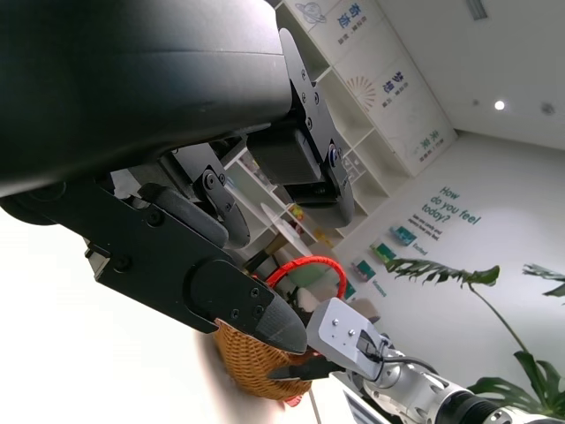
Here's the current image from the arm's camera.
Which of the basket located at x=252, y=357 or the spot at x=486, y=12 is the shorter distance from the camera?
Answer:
the basket located at x=252, y=357
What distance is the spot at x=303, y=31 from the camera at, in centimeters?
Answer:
335.5 cm
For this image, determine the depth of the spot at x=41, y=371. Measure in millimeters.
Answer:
298 mm
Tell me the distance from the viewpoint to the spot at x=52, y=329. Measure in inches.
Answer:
13.3 in
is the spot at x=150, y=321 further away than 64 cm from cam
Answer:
no
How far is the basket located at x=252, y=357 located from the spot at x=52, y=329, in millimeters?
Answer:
234 mm
